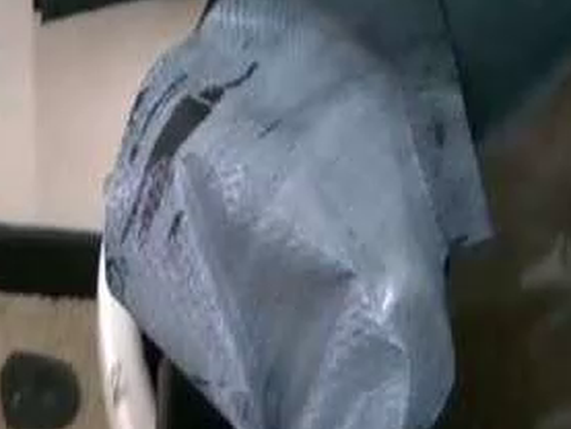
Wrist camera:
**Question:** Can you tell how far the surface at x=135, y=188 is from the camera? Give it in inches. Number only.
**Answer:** 4.2

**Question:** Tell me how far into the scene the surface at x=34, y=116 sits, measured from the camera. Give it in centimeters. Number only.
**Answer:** 46.9

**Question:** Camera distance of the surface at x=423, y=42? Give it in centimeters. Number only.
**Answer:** 12.0

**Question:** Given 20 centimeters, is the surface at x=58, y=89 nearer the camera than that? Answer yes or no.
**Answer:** no

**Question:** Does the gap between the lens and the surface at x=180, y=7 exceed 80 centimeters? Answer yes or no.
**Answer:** no

